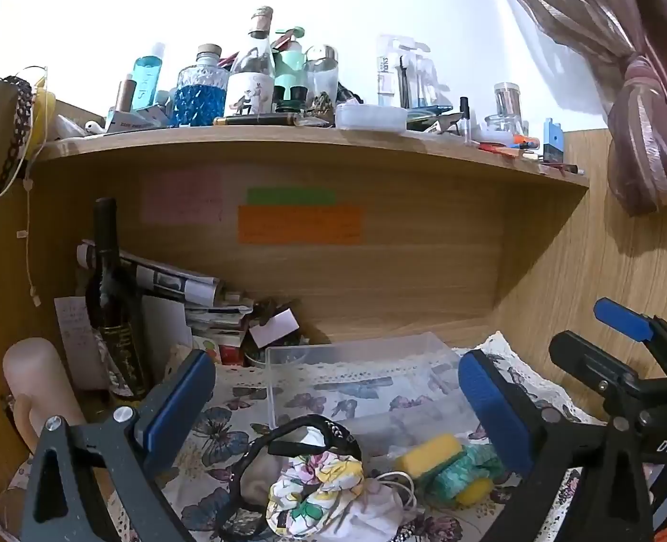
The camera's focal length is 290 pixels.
distance camera the point at (281, 263)
Use inches.
Answer: 19.1 inches
Find the distance between the point at (306, 193) and the point at (413, 326). Use inches.
Answer: 12.9 inches
Let me know the depth of the point at (222, 72). Use inches.
Answer: 9.7 inches
Camera-to-point at (216, 454) range, in inches?
Answer: 10.5 inches
Is the point at (306, 193) at less than 30 inches from the camera?
Answer: yes
What distance is the point at (541, 64) from the camera at, in inches?
Answer: 15.0 inches
Along the viewing direction, how far away is the point at (413, 326), in inches?
Answer: 22.2 inches
